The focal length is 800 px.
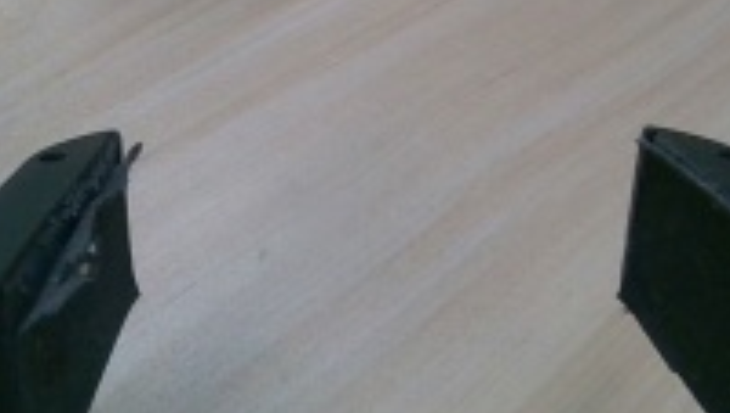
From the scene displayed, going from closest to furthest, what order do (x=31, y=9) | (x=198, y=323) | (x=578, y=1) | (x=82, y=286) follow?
(x=82, y=286) → (x=198, y=323) → (x=31, y=9) → (x=578, y=1)

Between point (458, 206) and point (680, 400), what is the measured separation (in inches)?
2.35

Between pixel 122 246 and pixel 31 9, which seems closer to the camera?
pixel 122 246

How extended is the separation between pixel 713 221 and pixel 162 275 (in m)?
0.10

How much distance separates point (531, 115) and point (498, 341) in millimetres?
61

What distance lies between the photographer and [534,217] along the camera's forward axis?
18.4cm

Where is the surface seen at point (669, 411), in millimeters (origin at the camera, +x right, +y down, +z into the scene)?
(61, 41, 170)

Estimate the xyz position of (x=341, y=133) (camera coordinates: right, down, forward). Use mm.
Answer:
(-6, -17, 179)

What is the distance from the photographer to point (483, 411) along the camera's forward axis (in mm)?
158

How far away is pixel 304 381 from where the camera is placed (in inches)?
5.92

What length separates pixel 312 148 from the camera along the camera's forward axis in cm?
17.5

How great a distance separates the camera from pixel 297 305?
0.16 m

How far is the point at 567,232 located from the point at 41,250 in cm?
13.5

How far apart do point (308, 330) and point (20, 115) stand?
74mm

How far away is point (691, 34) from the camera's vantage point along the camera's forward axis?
0.759 feet

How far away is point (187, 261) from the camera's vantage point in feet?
0.51

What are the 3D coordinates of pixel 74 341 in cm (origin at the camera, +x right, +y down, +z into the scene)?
(-3.0, 1.4, 8.0)

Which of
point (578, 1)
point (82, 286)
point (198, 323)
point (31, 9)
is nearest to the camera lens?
point (82, 286)

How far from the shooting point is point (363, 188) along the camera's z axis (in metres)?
0.17

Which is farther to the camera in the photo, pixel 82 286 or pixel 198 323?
pixel 198 323

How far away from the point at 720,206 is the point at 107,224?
2.59 inches

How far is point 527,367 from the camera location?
6.51 inches

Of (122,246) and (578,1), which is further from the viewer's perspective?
(578,1)
